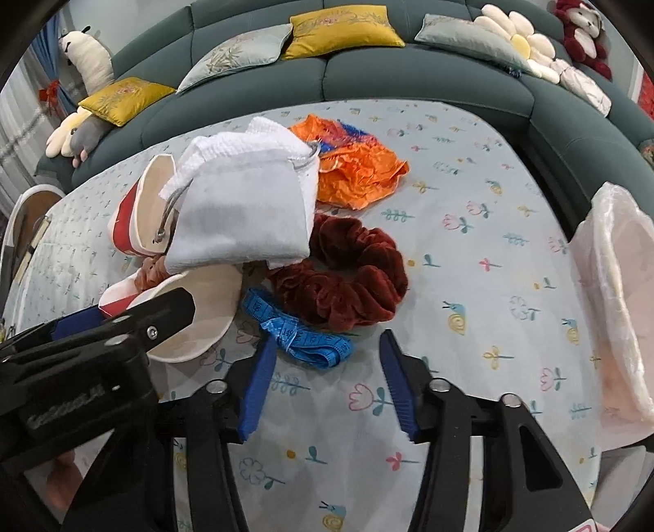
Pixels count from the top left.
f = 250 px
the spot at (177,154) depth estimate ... 29.8 cm
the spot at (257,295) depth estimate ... 13.9 cm
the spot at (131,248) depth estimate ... 15.6 cm
